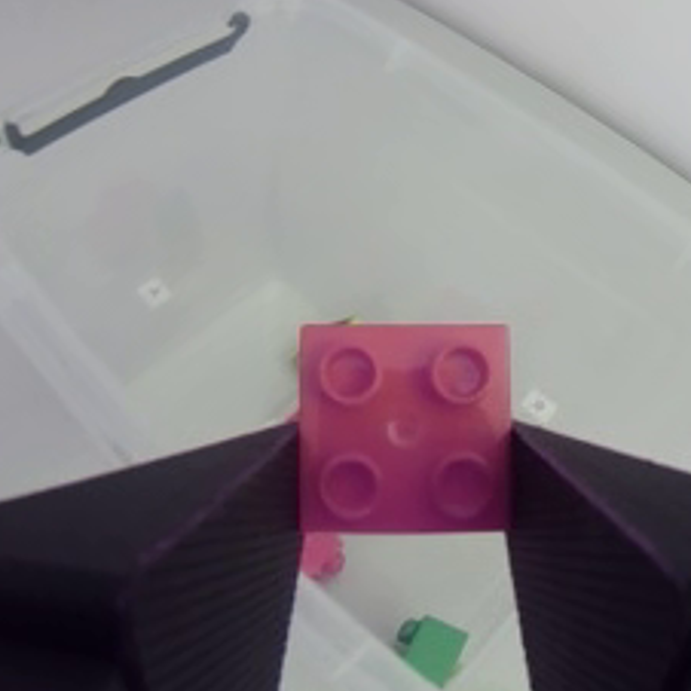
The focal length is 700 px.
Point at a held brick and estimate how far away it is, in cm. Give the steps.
Pixel: (405, 399)
Endpoints: (301, 428), (509, 428)
Span in pixels = 509 - 301 = 208 px
Actual span ≈ 2.9 cm
Distance = focal length × actual span / span in pixels = 700 × 2.9 / 208 = 9.8 cm
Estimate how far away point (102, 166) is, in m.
0.269
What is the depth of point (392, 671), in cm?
13.3
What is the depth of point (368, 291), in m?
0.366
